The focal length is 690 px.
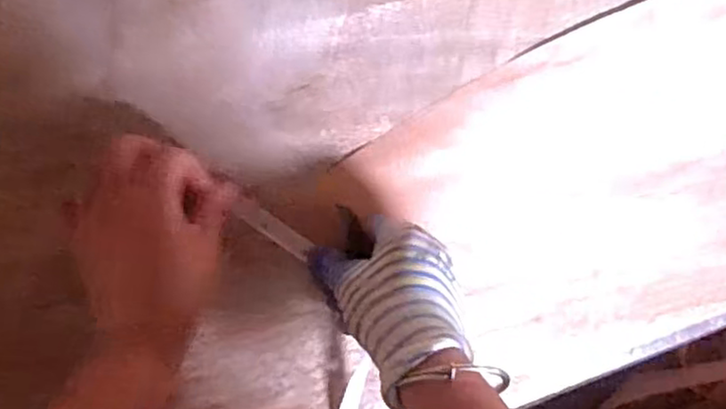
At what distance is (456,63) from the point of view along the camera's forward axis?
48.1 cm

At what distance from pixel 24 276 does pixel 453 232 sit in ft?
0.931

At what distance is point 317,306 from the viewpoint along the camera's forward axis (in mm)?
470

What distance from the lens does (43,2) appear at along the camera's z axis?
0.440 metres

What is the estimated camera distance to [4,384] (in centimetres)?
44.3

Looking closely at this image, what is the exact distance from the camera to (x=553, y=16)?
49.7 centimetres

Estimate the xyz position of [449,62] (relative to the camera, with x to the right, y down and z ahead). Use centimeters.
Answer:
(6.0, -9.8, 48.1)

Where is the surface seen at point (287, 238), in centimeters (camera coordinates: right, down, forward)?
(-5.0, 2.3, 45.9)

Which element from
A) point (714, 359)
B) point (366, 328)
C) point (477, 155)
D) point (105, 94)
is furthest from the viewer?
point (714, 359)

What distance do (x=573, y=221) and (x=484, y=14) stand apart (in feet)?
0.533

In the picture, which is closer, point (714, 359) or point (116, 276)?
point (116, 276)

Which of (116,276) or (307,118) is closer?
(116,276)

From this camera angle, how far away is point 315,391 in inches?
18.65

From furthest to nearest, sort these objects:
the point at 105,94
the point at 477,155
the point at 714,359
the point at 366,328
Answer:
1. the point at 714,359
2. the point at 477,155
3. the point at 105,94
4. the point at 366,328

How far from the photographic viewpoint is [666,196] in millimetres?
524

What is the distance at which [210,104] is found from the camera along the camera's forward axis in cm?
44.9

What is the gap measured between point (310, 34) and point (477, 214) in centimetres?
16.9

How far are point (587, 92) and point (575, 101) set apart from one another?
12mm

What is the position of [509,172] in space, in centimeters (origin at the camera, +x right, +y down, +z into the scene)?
(10.3, -2.3, 48.9)

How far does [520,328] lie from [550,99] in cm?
16.7

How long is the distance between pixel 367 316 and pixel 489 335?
143mm

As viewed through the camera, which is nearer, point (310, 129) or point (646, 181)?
point (310, 129)

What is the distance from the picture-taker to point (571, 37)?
499 mm
